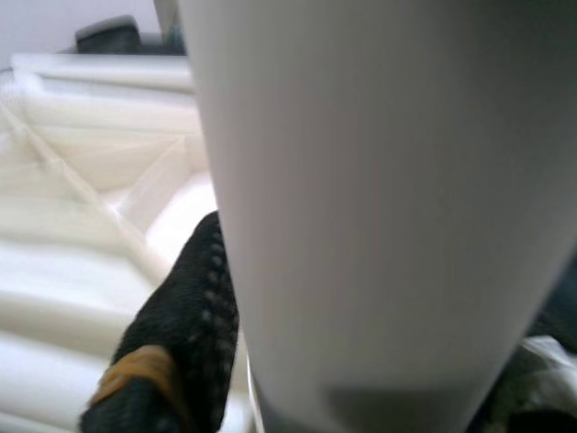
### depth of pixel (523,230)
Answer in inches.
about 1.8 in

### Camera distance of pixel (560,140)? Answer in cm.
about 4.1 cm

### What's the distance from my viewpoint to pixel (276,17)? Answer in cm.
about 3.8 cm

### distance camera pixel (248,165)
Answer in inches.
about 1.9 in

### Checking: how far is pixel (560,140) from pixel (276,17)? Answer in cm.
about 3.4 cm

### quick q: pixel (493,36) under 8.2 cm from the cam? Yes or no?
yes

